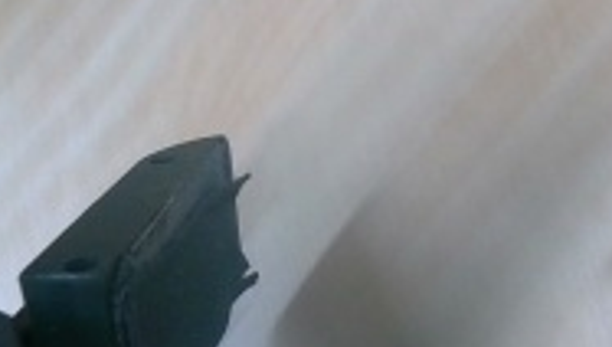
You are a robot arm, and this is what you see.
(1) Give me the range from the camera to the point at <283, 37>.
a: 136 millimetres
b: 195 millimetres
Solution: a
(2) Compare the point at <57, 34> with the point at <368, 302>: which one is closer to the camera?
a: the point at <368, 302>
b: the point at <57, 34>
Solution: a
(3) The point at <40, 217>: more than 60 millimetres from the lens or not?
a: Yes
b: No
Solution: a
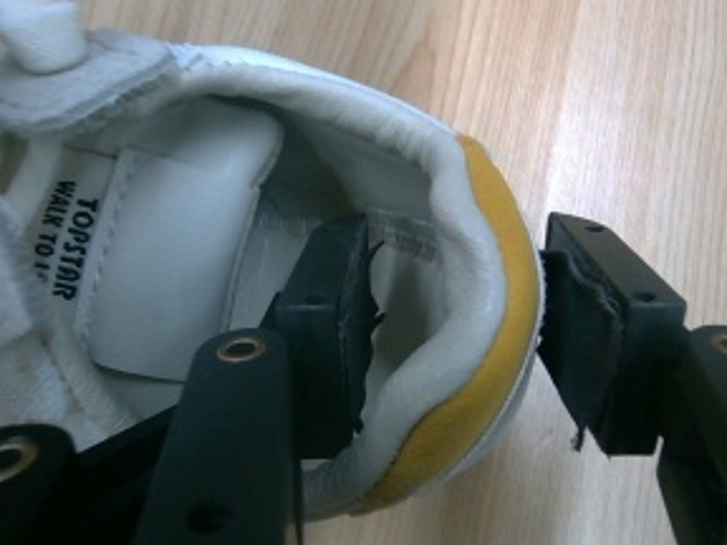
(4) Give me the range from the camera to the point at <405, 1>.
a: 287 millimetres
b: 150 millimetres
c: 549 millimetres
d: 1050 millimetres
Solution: b
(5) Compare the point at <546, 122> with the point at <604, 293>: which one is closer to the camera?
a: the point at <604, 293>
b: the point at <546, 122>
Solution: a
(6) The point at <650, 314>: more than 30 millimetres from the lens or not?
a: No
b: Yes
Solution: b
